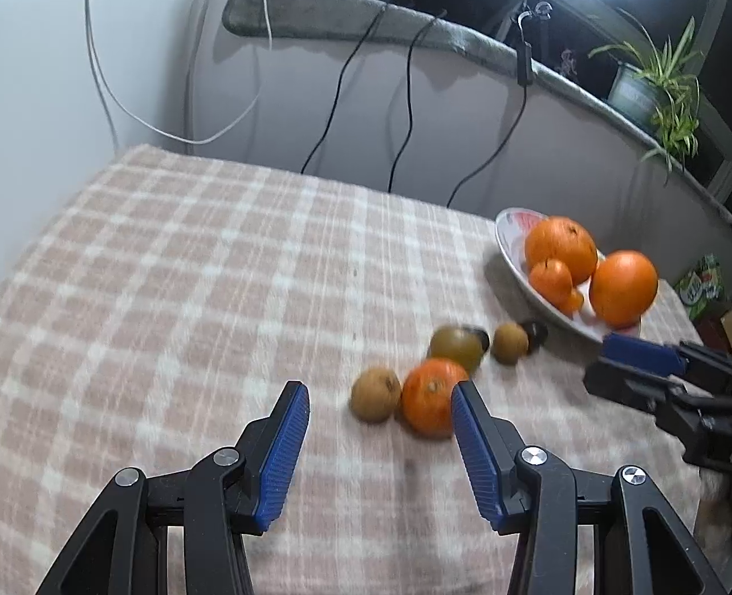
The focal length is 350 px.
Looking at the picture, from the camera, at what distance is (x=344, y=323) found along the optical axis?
21.5 cm

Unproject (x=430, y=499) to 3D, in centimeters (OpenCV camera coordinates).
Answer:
(3.1, 9.8, 14.9)

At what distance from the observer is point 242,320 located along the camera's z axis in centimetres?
19.6

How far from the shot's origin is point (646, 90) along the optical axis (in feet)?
1.345

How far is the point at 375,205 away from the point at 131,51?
0.315 metres

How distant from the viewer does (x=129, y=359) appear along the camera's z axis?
15.5cm

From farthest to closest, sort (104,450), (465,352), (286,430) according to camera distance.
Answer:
1. (465,352)
2. (104,450)
3. (286,430)

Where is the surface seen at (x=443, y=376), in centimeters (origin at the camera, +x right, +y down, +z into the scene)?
(3.8, 3.9, 16.6)

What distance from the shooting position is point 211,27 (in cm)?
33.6

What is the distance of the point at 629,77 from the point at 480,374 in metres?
0.675

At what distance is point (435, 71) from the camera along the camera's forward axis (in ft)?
1.319

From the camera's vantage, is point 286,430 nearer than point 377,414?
Yes

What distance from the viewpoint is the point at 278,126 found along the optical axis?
0.460 meters

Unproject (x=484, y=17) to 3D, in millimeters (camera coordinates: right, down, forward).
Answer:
(188, -461, 414)

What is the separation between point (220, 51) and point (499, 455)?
1.745 feet

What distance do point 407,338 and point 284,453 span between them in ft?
0.470

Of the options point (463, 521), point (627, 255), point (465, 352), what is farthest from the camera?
point (627, 255)

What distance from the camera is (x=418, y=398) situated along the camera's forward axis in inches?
6.40

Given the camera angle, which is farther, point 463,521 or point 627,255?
point 627,255

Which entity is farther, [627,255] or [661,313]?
[661,313]

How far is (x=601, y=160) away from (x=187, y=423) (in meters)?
0.669

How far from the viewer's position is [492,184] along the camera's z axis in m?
0.532

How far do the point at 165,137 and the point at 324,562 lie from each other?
0.505 metres
